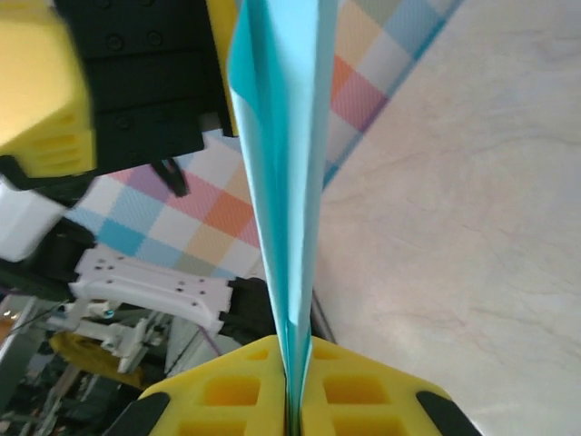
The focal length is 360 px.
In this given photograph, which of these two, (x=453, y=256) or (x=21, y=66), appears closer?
(x=21, y=66)

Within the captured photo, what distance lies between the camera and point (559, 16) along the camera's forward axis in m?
0.432

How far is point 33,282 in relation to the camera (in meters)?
0.413

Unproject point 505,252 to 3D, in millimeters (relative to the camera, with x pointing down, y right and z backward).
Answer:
(34, 219, -355)

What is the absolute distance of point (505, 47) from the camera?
1.594 feet

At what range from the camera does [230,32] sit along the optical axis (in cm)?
13.8

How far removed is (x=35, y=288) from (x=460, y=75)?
0.650 meters

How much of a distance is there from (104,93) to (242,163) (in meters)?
0.599

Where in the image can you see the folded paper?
(280, 182)

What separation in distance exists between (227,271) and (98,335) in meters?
0.746

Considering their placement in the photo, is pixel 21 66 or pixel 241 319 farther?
pixel 241 319

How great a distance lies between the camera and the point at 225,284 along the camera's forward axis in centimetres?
49.3

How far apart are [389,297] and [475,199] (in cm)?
15.7

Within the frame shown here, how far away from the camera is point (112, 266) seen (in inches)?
18.12

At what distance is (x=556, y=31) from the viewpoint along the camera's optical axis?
0.426 meters

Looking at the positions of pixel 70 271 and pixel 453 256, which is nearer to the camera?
pixel 453 256

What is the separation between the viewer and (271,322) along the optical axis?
19.14 inches

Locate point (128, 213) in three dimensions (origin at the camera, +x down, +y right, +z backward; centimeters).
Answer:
(-1.1, -32.0, -72.0)
